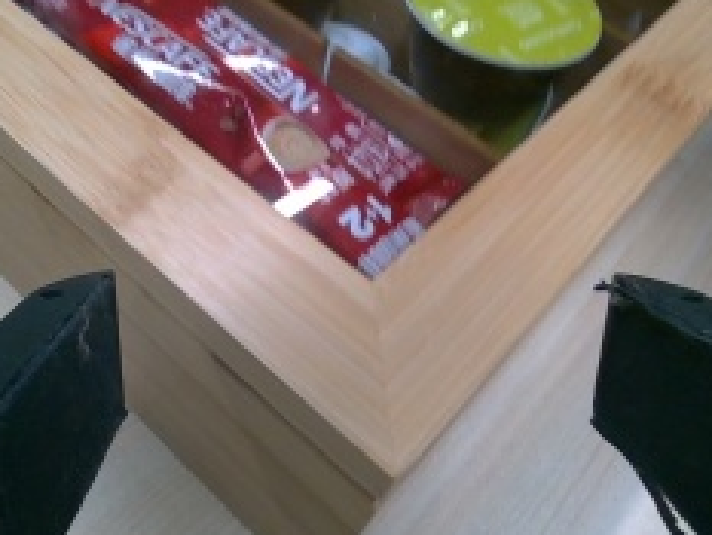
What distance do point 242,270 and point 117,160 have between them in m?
0.033

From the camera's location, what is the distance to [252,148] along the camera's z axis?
142 mm

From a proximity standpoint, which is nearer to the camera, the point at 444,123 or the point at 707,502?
the point at 707,502

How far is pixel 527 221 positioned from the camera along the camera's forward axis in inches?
4.94

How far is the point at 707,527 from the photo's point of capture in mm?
79

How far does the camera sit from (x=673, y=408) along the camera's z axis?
0.085 m

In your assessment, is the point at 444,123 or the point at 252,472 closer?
the point at 252,472

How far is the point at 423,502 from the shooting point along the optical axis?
0.588 feet

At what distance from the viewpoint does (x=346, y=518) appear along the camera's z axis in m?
0.115

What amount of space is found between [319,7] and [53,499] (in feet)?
0.513

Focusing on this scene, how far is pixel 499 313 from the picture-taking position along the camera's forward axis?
0.373ft

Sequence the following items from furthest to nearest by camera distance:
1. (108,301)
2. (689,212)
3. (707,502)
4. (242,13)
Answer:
(689,212) > (242,13) > (108,301) > (707,502)

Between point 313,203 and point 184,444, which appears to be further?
point 184,444

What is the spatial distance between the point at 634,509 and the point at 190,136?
156mm

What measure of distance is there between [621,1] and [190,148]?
193mm

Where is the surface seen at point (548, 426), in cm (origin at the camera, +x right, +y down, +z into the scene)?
(5.6, 4.7, 20.0)

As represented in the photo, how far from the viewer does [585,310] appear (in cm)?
22.8

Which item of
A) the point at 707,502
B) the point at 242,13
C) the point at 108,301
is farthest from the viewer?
the point at 242,13

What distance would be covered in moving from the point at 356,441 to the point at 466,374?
0.022 m

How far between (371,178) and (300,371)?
0.216ft

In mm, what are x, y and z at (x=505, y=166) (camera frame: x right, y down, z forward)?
(29, -20, 133)

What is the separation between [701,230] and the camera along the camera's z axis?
26.0 centimetres

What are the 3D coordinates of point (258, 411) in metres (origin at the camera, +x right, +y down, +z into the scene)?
(-0.017, 0.025, 0.114)
